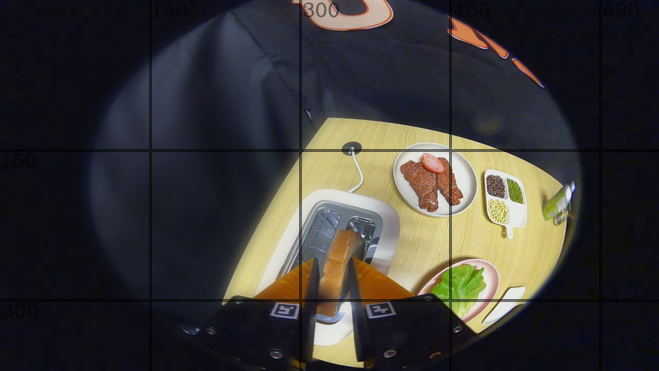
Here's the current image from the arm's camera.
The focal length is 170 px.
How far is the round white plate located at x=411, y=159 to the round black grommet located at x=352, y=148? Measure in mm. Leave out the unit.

168

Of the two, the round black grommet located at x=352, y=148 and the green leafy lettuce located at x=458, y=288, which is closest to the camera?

green leafy lettuce

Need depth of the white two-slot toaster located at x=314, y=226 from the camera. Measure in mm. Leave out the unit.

197

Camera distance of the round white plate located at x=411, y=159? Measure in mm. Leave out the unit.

375

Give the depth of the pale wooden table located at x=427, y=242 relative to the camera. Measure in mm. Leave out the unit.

284

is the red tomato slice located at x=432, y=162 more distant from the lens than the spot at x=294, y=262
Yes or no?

Yes.

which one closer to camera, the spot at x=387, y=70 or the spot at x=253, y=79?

spot at x=387, y=70

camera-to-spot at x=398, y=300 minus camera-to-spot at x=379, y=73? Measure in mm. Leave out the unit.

-361

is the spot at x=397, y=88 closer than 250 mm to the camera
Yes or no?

No.

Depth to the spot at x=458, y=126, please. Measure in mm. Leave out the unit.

425

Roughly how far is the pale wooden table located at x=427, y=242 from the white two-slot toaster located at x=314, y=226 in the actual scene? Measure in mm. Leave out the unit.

235

